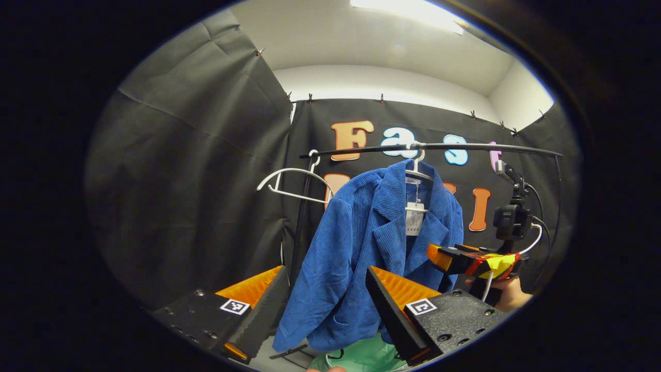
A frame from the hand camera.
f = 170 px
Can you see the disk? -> No.
black rail visible? -> Yes.
Please tell me the depth of the spot at [383, 101] as seen from the camera. -> 1013 mm.
camera to the spot at [224, 146] longer than camera to the spot at [409, 81]? -> No.
